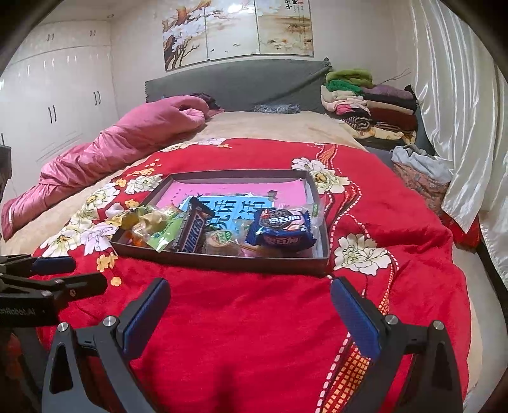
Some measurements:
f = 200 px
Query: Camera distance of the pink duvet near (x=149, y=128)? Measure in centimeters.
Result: 69.1 cm.
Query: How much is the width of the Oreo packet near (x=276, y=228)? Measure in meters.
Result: 0.064 m.
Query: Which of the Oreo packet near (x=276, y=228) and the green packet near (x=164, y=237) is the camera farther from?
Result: The green packet.
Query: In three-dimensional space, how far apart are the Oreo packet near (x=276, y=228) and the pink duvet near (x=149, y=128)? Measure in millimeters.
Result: 799 mm.
